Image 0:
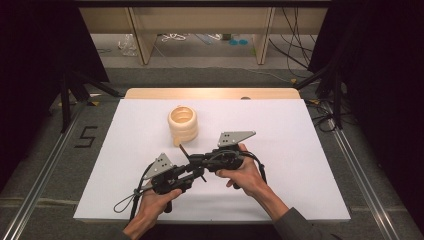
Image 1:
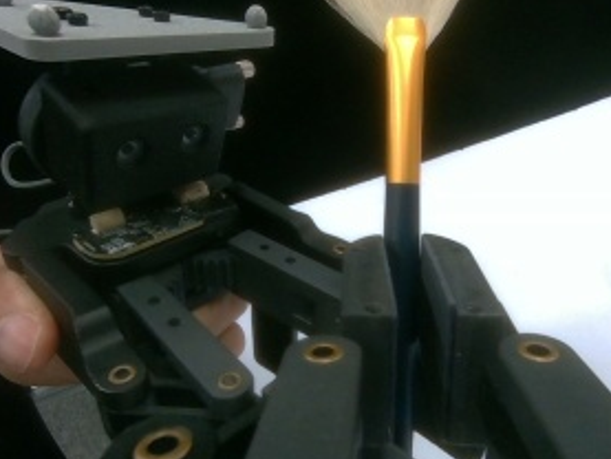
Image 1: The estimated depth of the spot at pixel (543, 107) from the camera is 56 cm.
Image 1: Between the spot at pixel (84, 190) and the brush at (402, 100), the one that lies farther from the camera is the spot at pixel (84, 190).
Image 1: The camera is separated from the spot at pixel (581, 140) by 40 cm.
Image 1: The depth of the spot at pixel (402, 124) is 9 cm.
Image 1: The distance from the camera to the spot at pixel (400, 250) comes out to 9 cm.
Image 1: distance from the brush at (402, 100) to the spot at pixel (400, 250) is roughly 3 cm
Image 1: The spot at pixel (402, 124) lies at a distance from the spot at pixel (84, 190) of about 10 cm.
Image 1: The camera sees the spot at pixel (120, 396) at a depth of 10 cm.
